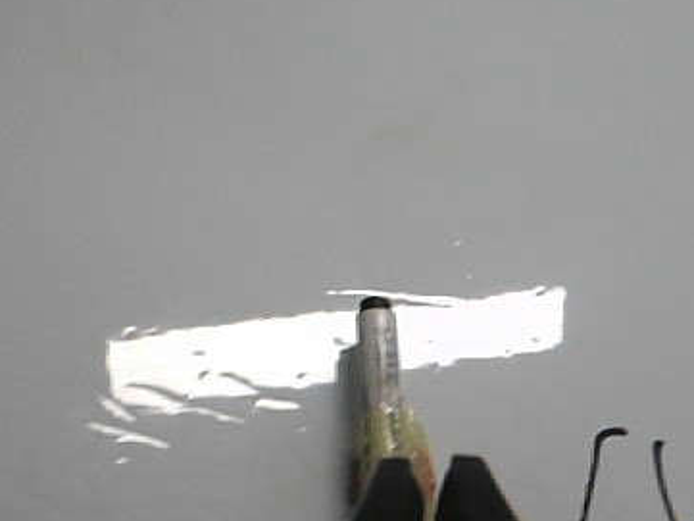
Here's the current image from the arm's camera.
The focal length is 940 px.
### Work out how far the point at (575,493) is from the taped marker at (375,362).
9.4cm

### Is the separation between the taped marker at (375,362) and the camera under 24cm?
nope

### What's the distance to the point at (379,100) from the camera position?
45.2cm

